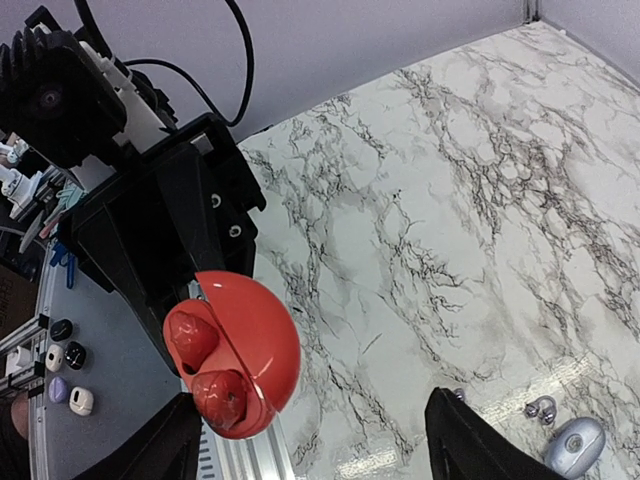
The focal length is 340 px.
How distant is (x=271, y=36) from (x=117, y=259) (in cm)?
52.6

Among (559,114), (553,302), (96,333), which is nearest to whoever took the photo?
(553,302)

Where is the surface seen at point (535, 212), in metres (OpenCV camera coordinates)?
(0.260, -0.030, 0.343)

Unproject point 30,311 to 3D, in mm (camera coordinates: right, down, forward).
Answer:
(-2073, 542, 1921)

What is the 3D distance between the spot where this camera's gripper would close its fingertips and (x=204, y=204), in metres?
0.08

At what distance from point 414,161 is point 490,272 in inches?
7.21

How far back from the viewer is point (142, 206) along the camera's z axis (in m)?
0.14

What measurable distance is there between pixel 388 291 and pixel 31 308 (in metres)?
2.72

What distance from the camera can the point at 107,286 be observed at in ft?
0.53

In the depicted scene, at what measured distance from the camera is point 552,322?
28.2 cm

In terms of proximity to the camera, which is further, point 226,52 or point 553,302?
point 226,52

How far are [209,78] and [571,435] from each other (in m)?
0.69

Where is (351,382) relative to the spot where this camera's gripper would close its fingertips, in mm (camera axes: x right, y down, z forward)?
(40, 96, 237)

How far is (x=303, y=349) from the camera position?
14.47 inches

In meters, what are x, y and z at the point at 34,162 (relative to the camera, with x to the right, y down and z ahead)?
(-0.992, -0.270, 0.940)

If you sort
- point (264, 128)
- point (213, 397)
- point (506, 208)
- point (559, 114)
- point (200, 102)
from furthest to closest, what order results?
point (264, 128) > point (200, 102) > point (559, 114) > point (506, 208) > point (213, 397)

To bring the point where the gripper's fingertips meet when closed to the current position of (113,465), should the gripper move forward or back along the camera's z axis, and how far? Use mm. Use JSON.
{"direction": "back", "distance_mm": 40}

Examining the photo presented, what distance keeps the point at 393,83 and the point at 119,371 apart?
642 mm

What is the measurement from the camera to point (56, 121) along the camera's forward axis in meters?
0.09

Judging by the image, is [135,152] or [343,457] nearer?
[135,152]

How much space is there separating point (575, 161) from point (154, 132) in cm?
46.6

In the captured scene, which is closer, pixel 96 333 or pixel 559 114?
pixel 559 114

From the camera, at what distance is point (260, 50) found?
0.53 meters

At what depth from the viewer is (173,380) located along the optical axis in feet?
1.33

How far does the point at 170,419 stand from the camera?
0.07m

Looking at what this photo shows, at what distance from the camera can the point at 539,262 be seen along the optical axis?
316 millimetres

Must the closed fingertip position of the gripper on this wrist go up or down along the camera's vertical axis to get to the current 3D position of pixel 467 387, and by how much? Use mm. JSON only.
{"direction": "down", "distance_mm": 91}
